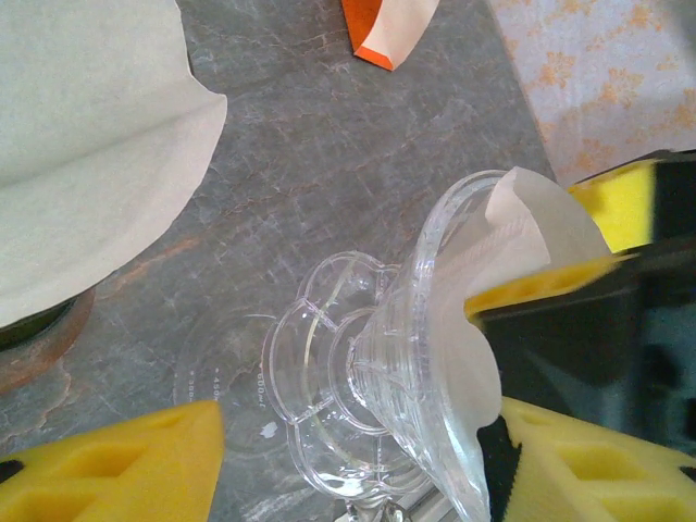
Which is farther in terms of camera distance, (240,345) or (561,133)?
(561,133)

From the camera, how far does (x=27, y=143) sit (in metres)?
0.104

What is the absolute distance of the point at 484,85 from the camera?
21.64 inches

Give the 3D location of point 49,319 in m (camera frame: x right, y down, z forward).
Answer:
(-0.088, 0.017, 0.127)

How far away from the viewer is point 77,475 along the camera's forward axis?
6.9 centimetres

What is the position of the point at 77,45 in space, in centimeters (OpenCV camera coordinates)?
(-5.6, -4.6, 8.9)

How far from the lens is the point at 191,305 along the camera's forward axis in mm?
249

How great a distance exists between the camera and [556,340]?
10.1 cm

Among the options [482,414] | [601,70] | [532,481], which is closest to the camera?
[532,481]

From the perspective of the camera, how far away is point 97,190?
0.285 feet

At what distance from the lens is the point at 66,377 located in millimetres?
204

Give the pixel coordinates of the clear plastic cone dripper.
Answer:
(371,381)

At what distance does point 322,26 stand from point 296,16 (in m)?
0.028

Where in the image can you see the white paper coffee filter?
(533, 234)

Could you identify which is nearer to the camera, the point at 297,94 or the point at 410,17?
the point at 297,94

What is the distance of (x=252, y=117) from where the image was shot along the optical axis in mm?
313

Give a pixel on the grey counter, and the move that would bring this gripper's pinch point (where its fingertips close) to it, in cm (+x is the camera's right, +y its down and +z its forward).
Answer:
(326,141), offset (-1.4, -13.3, 25.7)

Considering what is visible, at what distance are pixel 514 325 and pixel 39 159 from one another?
0.411 ft

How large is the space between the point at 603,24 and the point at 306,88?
18.97 inches

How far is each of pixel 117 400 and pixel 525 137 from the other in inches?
22.37
